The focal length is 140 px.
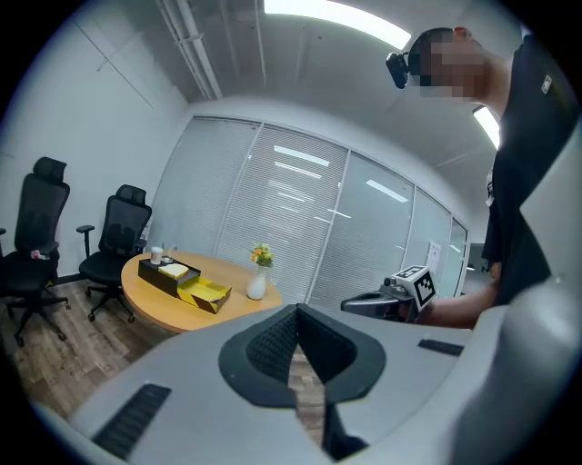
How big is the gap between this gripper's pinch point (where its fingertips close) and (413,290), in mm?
238

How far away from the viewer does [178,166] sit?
1.325 m

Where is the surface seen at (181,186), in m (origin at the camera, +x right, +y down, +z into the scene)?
(-1.327, -0.560, 1.329)

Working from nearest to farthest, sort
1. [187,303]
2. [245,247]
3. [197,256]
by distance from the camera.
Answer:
1. [187,303]
2. [197,256]
3. [245,247]

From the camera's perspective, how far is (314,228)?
55.78 inches

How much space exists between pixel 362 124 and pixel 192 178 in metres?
2.329

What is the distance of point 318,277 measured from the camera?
140.7cm

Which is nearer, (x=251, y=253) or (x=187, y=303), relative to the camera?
(x=187, y=303)

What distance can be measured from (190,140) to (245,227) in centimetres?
143.0

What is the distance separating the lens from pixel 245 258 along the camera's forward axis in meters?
1.369

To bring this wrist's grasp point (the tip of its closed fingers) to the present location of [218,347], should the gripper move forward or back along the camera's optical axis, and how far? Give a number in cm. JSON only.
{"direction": "back", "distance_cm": 6.0}

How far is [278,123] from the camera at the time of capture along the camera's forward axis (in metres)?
1.396

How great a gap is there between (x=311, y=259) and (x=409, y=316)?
1.227 m

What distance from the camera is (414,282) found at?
0.642 ft

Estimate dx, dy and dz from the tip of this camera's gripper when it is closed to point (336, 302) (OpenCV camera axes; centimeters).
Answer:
(49.3, 73.6, 130.6)

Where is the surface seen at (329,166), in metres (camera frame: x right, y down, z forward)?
(0.421, -0.762, 1.443)

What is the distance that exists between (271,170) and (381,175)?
1360 mm

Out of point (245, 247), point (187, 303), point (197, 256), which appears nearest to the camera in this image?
point (187, 303)

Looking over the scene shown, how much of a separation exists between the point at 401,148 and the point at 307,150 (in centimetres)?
149.9

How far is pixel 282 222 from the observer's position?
1398 millimetres

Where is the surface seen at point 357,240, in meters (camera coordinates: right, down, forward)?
(0.725, 0.077, 1.440)

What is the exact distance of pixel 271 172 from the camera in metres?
1.400

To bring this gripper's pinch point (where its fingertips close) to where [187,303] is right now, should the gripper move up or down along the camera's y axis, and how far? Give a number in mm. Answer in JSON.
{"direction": "down", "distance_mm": 247}

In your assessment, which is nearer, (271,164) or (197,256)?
(197,256)

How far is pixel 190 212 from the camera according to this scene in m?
1.336

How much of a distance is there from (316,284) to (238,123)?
2167 millimetres

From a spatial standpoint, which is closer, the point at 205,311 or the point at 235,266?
the point at 205,311
